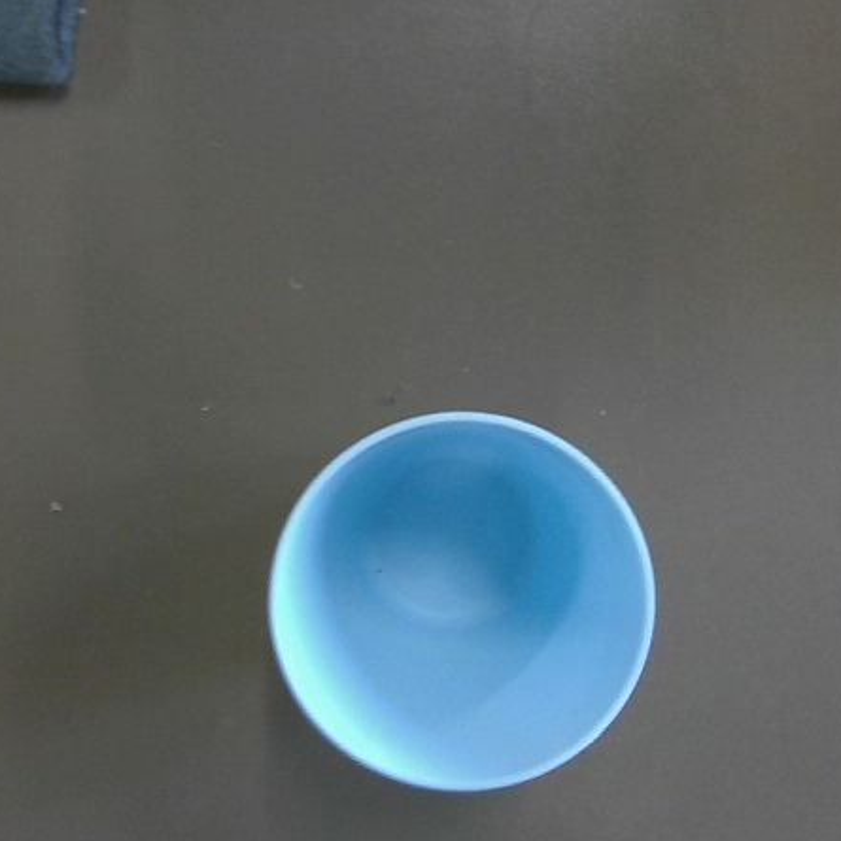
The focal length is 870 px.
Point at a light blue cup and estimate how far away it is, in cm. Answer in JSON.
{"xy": [463, 590], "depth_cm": 25.8}
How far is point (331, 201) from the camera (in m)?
0.258
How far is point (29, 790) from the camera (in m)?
0.269
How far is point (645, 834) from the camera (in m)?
0.260
